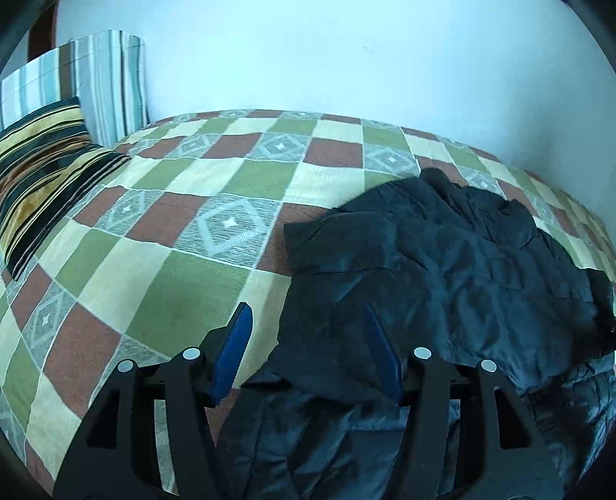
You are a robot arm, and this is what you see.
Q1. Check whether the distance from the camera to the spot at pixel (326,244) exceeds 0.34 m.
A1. no

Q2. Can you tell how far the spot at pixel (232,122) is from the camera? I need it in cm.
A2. 51.4 cm

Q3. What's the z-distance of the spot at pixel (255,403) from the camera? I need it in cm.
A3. 12.5 cm

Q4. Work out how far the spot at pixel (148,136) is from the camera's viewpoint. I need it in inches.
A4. 20.2 in

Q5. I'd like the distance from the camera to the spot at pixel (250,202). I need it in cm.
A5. 28.9 cm

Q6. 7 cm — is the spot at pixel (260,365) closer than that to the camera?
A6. no

